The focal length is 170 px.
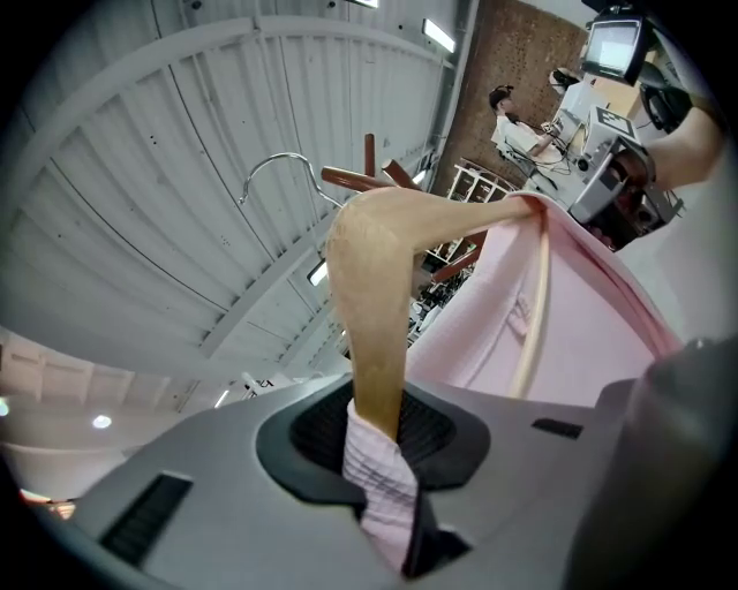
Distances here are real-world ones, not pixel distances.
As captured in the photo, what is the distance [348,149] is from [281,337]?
9.421ft

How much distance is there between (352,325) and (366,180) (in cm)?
27.0

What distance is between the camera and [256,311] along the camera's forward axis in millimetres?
1840

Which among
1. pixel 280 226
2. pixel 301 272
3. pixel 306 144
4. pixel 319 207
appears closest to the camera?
pixel 306 144

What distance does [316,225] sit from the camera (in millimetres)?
1979

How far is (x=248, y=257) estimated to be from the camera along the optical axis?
138.6 centimetres

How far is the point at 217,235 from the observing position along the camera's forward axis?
101.3 centimetres

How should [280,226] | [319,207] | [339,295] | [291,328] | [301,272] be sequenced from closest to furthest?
[339,295] → [280,226] → [319,207] → [301,272] → [291,328]

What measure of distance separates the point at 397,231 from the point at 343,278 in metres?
0.042

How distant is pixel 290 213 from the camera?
5.104ft

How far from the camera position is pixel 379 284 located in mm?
95

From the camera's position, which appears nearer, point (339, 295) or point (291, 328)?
point (339, 295)

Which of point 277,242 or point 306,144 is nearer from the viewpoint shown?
point 306,144

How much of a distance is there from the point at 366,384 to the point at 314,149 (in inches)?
75.47

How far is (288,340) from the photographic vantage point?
2958 millimetres

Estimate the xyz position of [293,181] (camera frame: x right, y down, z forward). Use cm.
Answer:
(-69.0, -102.2, 135.8)

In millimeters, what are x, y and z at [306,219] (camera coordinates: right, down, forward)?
(-707, -829, 1807)

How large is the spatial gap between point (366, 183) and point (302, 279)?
229.8cm

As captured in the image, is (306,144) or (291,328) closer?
(306,144)

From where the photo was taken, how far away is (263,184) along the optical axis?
44.46 inches

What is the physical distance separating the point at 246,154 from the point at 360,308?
148.6 cm

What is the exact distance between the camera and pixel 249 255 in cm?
138.7

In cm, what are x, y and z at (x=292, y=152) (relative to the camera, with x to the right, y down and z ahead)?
(-64.3, -118.0, 115.5)
